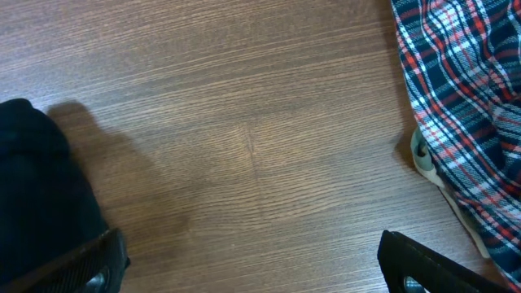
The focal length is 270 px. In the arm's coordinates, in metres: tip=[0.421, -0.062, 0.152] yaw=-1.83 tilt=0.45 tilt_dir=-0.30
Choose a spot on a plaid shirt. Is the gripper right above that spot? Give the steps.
Plaid shirt: at (458, 35)
Spot straight below the gripper: (254, 186)
Gap right in the picture: about 0.188 m
Gap up in the picture: about 0.143 m
Picture right, in the arm's axes = (cos(yaw), sin(yaw)) = (cos(-1.83), sin(-1.83)) = (-0.256, -0.967)
Picture up, in the arm's axes = (-sin(yaw), cos(yaw)) = (0.967, -0.256)
Move = gap right * picture right + gap up * picture up = 0.188 * (-0.256, -0.967) + 0.143 * (0.967, -0.256) = (0.090, -0.218) m
New position = tip + move = (0.421, -0.062) + (0.090, -0.218) = (0.511, -0.280) m
Length of the move = sqrt(0.090^2 + (-0.218)^2) = 0.236 m
Lined up (within 0.02 m)? 0.236 >= 0.02, so no
